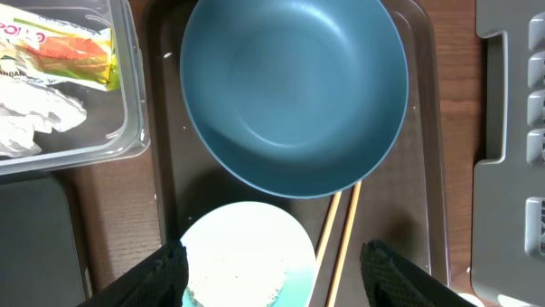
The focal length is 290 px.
### Given 200 millimetres, is the point at column 478, row 28 nearer the camera than that? Yes or no?
no

### When you look at this photo, can you tell me which of the two, the point at column 517, row 18 or the point at column 223, row 23, is positioned farther away from the camera that took it?
the point at column 517, row 18

### Tell me the distance from the viewpoint to the point at column 457, row 6. I need it in millimeters.
348 millimetres

### What's the distance between the point at column 478, row 28 and the point at column 457, row 6 (millimeters)?
38 millimetres

### What's the camera's distance to the point at column 178, row 290 (millimeters)?
89 millimetres

### What's the depth of the point at column 417, row 10 in this frame (millimeters)?
317 millimetres

### What's the distance from my viewpoint to the point at column 435, row 83 (millimeters)?
327 millimetres

### Say how far the point at column 223, row 23 is from the point at column 417, row 10. I need it in millimeters.
215 millimetres

